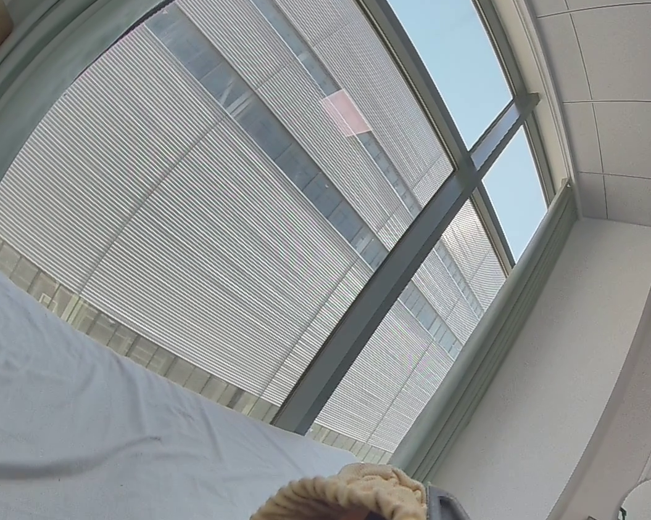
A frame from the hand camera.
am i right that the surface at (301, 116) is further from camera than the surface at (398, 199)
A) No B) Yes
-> A)
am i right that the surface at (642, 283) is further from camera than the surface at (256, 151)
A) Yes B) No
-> A)
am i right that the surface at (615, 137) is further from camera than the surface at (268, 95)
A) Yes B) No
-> A)
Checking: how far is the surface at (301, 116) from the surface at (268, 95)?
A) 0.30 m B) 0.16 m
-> B)
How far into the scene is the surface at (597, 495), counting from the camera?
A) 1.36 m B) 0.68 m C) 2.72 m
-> A)
